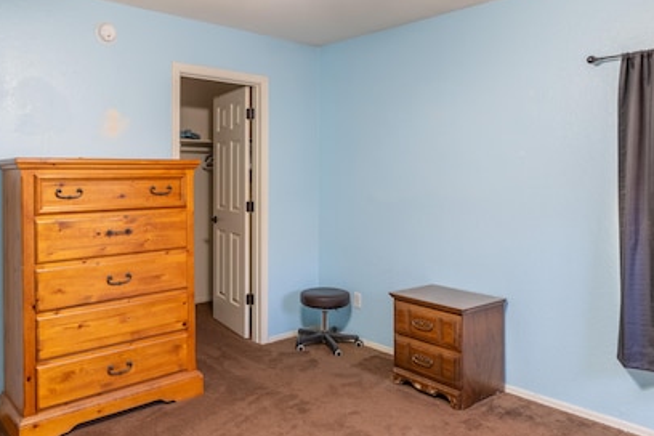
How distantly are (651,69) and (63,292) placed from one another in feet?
10.1

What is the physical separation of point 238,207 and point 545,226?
2.23 metres

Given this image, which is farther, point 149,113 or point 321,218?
point 321,218

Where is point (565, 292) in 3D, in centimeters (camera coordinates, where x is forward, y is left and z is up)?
(309, -131, -41)

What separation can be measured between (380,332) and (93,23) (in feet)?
9.57

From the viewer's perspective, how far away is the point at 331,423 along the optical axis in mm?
2812

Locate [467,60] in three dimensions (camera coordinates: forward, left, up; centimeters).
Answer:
(342, -88, 101)

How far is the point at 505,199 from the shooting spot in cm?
330

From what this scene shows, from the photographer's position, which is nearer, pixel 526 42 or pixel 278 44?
pixel 526 42

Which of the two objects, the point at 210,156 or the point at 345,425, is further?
the point at 210,156

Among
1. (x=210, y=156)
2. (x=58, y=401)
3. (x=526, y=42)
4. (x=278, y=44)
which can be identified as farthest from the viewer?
(x=210, y=156)

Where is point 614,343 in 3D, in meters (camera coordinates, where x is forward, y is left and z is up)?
(2.92, -1.47, -0.65)

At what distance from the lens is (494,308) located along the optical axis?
10.6ft

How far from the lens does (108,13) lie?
9.95 feet

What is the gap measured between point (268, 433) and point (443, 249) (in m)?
1.68

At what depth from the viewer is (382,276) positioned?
399 cm

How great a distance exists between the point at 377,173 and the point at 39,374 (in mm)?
2581

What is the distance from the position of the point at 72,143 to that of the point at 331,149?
2.05m

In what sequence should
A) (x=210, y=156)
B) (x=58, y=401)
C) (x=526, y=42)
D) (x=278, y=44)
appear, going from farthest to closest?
(x=210, y=156) > (x=278, y=44) > (x=526, y=42) > (x=58, y=401)

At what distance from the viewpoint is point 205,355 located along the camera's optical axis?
3766 millimetres

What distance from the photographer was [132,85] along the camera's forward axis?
3178 mm

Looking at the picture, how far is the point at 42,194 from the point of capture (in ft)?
7.92

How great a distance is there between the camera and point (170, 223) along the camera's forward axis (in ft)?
9.54
